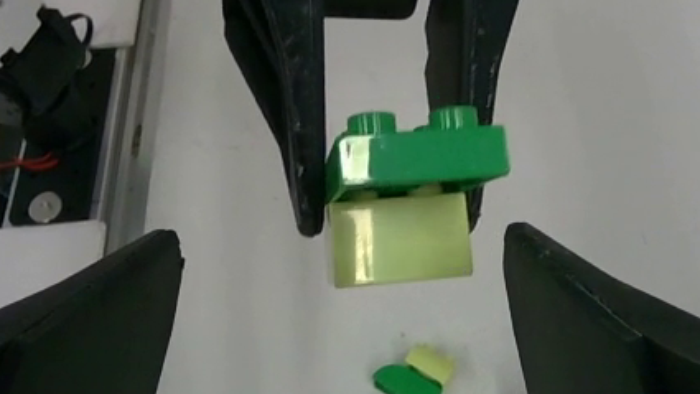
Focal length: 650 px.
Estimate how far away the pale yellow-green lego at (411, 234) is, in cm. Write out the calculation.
Physical span ≈ 3.1 cm
Edges: (331, 243), (469, 229)
Span in pixels = sqrt((469 - 331)^2 + (243 - 229)^2) = 139 px
Distance from the camera = focal length * physical span / span in pixels = 650 * 3.1 / 139 = 14.5 cm
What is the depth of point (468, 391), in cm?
48.3
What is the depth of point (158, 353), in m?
0.13
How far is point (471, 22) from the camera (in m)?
0.15
